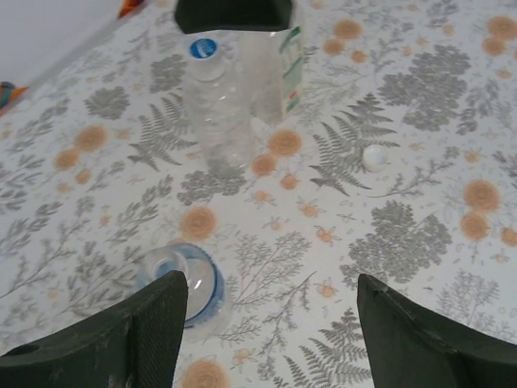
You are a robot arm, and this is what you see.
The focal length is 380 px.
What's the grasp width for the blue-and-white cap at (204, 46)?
roughly 1.1 in
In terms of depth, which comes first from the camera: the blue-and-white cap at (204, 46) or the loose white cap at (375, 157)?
the blue-and-white cap
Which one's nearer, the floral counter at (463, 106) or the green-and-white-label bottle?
the green-and-white-label bottle
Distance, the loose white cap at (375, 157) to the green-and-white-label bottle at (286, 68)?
roughly 5.6 in
